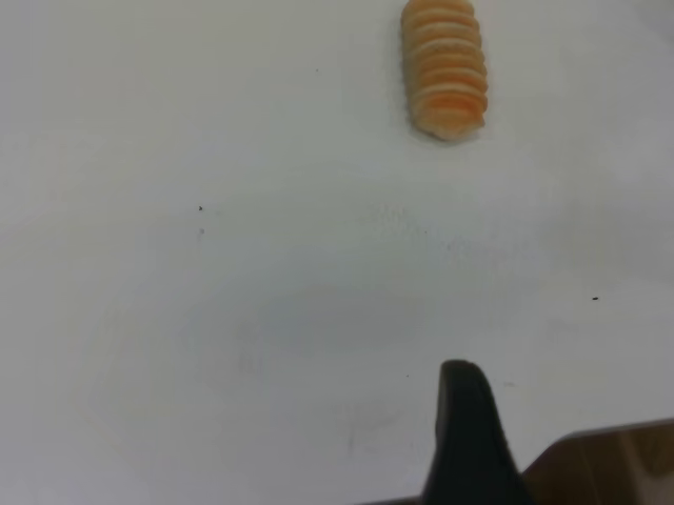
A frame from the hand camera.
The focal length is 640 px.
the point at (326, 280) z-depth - 47 centimeters.
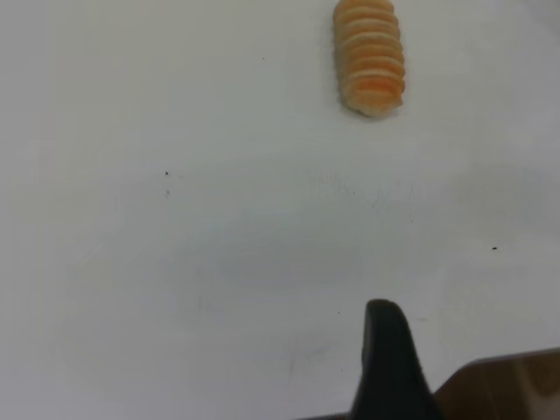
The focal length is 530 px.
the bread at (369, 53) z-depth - 51 centimeters.
